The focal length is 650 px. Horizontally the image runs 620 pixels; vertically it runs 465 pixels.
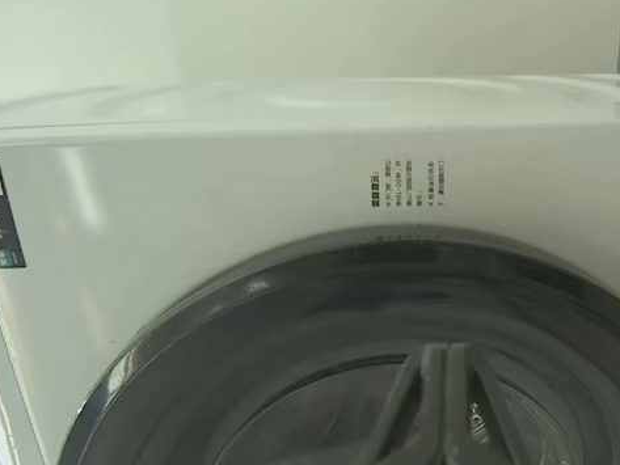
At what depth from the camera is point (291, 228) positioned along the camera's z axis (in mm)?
439

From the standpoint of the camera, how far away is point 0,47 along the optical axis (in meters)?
1.123

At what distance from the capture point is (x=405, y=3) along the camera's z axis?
1027 mm

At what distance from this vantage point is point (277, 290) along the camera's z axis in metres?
0.419

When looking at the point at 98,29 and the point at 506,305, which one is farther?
the point at 98,29

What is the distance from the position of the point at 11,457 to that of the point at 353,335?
0.913 ft

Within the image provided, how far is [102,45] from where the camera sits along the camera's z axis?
1.106m

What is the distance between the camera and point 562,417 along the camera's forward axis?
445mm

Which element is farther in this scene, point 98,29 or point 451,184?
point 98,29

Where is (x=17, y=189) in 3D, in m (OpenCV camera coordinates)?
(-0.170, -0.022, 0.449)

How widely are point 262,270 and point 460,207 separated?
132mm

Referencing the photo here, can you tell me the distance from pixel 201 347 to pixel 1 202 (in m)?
0.144

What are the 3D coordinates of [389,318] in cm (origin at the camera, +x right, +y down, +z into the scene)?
(5.1, 5.6, 42.5)

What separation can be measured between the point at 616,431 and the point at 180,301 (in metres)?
0.320

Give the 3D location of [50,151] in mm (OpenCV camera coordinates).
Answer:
(-148, -44, 442)

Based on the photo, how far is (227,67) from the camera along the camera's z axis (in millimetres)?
1087

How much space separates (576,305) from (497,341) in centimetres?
5.8

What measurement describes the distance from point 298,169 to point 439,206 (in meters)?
0.091

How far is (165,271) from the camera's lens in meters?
0.452

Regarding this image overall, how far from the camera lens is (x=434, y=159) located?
0.421m

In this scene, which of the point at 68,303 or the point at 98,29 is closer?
the point at 68,303
